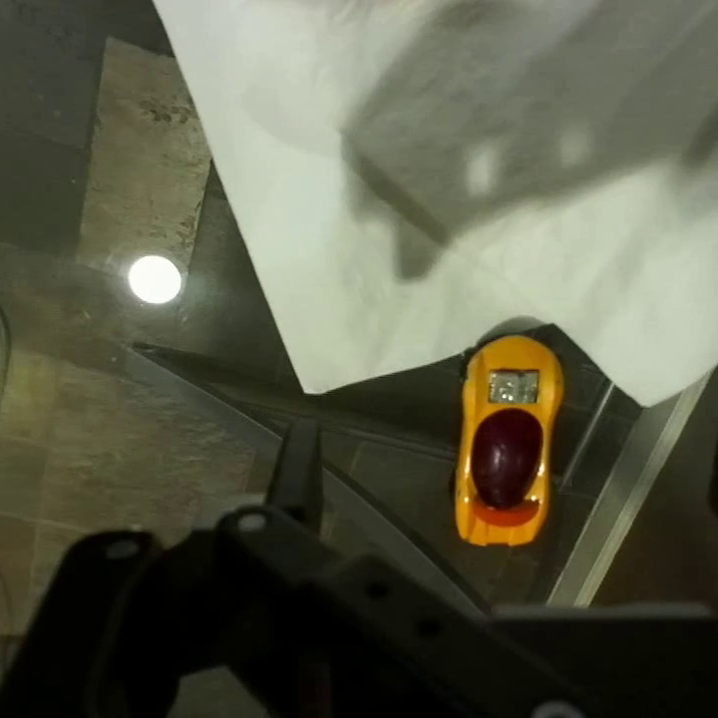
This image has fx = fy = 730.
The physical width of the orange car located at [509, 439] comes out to 27 mm.
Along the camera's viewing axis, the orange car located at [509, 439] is 223 mm out.
